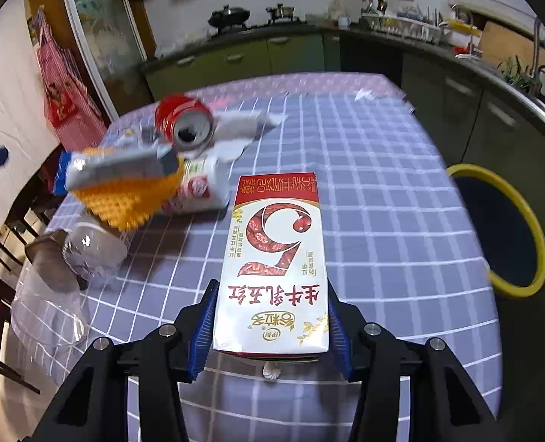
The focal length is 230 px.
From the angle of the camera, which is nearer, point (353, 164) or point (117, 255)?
point (117, 255)

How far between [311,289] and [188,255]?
0.402ft

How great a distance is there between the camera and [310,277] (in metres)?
0.10

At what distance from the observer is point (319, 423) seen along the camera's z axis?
92 millimetres

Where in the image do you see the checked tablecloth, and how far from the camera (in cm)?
[380, 207], 18.6 cm

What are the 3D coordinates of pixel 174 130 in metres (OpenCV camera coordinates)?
(-0.113, -0.107, 0.238)

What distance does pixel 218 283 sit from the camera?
0.11 meters

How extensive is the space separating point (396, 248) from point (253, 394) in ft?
0.47

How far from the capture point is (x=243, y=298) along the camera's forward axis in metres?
0.10

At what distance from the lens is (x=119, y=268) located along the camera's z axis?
178mm

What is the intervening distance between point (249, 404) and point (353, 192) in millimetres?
187

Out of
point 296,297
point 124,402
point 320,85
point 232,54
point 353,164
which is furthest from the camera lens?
point 232,54

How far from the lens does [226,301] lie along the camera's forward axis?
9.9 cm

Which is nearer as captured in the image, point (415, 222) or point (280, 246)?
point (280, 246)

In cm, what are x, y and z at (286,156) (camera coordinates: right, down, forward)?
(1.5, -7.2, 25.0)

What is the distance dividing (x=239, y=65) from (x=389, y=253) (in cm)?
163.4

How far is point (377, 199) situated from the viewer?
0.633 ft

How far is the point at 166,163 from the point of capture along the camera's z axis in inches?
5.17
